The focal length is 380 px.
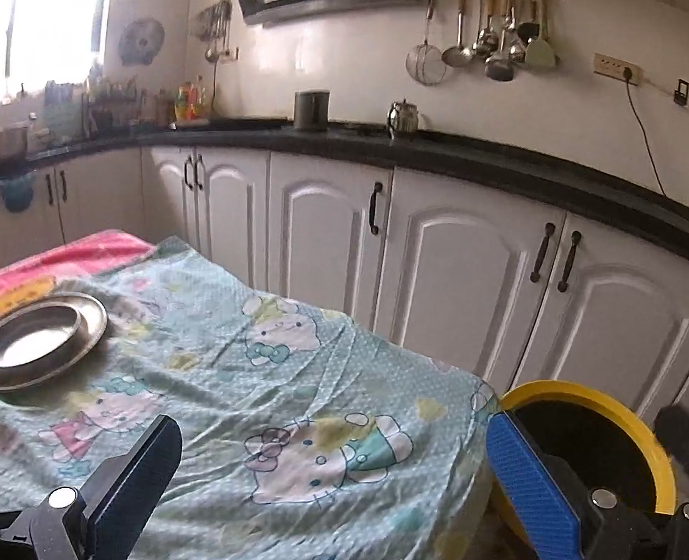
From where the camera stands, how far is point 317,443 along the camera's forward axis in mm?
274

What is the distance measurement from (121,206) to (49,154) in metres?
0.44

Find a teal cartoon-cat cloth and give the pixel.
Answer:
(220, 393)

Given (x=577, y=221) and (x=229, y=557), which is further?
(x=577, y=221)

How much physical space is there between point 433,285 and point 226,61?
1.74 metres

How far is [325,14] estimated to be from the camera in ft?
4.46

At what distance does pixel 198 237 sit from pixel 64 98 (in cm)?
123.1

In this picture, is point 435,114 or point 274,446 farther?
point 435,114

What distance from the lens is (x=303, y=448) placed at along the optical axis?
269mm

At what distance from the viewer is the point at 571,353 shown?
70.2cm

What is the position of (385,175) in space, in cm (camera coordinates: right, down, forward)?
(9.7, -24.5, 85.4)

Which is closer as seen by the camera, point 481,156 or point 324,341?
point 324,341

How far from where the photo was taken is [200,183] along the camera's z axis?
4.168ft

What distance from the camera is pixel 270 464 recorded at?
0.819 feet

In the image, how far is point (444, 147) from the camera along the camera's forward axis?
971 millimetres

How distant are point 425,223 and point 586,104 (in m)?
0.77

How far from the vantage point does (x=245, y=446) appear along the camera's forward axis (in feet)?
0.86

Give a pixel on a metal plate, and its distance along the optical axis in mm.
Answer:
[37,339], 333 mm

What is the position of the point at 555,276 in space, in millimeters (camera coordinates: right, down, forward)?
(435, -16, 686)
